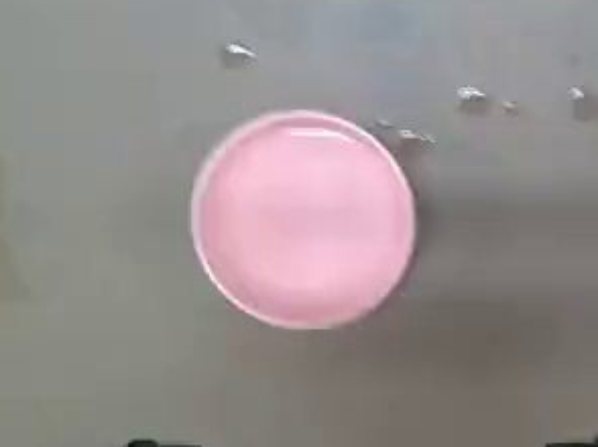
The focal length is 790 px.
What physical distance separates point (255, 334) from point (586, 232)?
24.0 centimetres

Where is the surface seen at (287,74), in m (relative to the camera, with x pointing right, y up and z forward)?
(-0.006, 0.098, 0.524)

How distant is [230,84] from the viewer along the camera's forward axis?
1.738 ft

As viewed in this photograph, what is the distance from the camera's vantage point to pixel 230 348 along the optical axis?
56.4 cm

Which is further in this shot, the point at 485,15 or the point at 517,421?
the point at 517,421

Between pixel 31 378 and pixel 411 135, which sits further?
pixel 31 378

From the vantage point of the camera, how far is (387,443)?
22.15 inches

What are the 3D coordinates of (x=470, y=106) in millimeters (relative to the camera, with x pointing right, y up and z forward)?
(114, 78, 511)

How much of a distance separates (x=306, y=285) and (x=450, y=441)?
0.16 m

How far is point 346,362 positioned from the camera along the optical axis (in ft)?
1.82

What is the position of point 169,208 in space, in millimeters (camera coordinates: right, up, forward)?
(-84, 11, 551)

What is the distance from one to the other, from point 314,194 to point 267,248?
0.05 m

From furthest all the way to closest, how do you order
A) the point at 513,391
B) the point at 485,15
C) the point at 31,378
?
the point at 31,378 → the point at 513,391 → the point at 485,15

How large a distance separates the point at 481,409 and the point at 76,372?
285 mm

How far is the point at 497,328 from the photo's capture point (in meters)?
0.54

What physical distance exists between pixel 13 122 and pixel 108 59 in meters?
0.08

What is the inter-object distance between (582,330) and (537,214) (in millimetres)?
89

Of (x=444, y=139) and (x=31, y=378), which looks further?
(x=31, y=378)

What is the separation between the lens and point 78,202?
558 millimetres

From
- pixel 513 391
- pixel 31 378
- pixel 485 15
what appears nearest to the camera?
pixel 485 15

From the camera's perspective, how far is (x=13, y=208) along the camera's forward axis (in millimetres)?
565

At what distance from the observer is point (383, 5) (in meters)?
0.51

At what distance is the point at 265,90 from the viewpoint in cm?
52.8
